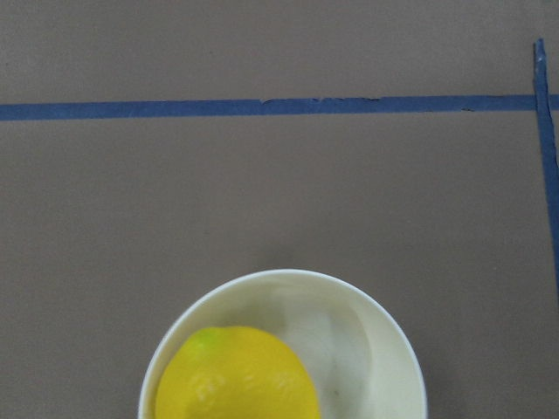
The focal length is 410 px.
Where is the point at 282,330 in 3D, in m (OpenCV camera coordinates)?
(0.001, 0.061, 0.210)

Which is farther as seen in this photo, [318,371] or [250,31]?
[250,31]

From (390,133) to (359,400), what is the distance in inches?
5.74

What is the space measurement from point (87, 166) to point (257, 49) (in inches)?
4.65

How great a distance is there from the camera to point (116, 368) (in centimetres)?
21.5

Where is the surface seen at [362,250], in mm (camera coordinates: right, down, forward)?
(46, 22, 225)

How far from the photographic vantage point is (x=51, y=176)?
0.23m

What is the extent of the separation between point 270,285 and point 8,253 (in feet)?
0.48

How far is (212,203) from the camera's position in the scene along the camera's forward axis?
0.744 feet

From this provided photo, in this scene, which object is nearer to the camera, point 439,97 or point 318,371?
point 318,371

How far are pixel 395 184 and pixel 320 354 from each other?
10.2 centimetres

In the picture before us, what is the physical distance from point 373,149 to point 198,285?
12.4cm

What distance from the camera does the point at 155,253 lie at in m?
0.22

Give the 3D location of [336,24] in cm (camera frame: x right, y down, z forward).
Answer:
(3.4, -11.1, 24.1)

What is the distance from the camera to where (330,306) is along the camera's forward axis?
0.681ft

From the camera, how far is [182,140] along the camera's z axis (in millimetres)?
231

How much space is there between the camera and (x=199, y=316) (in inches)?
7.61

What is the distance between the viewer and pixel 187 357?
173 millimetres

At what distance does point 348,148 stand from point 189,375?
0.14 meters

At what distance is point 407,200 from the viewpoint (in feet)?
0.75
